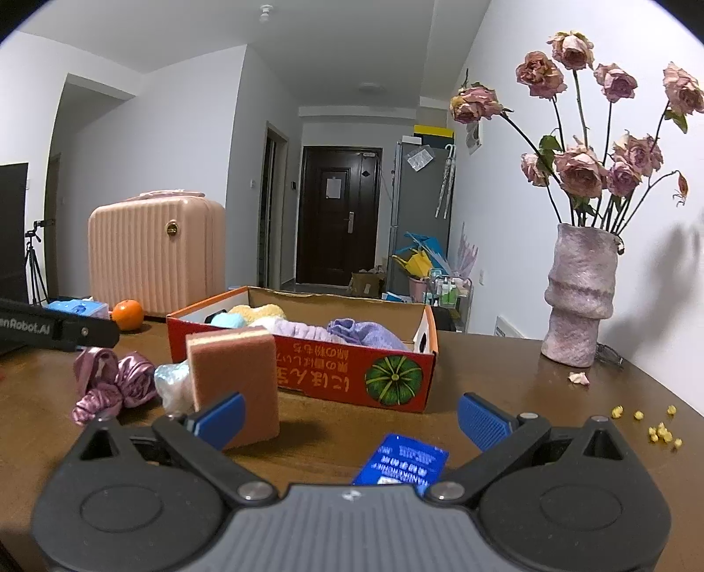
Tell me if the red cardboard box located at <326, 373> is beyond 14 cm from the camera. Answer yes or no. yes
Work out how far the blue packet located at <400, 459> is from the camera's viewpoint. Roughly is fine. 23 cm
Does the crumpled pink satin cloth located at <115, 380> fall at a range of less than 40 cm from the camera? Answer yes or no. yes
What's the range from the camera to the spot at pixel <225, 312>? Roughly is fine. 51 cm
